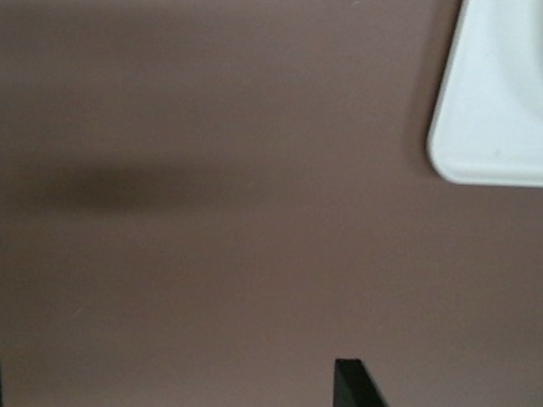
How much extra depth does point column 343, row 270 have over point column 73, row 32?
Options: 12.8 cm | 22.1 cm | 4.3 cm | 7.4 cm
12.8 cm
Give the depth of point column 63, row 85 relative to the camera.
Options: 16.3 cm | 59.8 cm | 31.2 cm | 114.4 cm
31.2 cm
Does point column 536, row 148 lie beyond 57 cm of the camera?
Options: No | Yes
No
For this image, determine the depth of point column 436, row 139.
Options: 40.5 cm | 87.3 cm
40.5 cm
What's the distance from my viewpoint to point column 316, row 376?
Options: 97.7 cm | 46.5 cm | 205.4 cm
46.5 cm
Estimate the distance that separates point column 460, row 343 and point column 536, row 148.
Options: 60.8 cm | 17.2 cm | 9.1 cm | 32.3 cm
17.2 cm
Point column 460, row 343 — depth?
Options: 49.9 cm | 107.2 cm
49.9 cm
